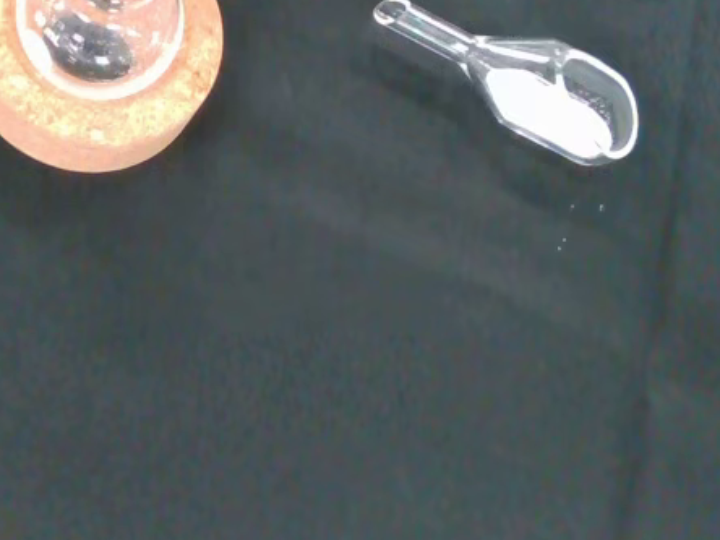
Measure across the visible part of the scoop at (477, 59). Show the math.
Real size ≈ 10.8 cm
Edges: (375, 10), (637, 135)
Size in the image = √((637 - 375)² + (135 - 10)²) = 290 px
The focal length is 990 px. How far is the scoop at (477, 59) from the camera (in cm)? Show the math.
Depth = focal length · real size / size in the image = 990 · 10.8 / 290 = 36.9 cm
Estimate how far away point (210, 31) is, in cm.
31.3
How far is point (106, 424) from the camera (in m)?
0.300
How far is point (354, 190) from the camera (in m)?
0.346
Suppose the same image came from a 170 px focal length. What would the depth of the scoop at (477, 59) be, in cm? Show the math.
Depth = focal length · real size / size in the image = 170 · 10.8 / 290 = 6.3 cm
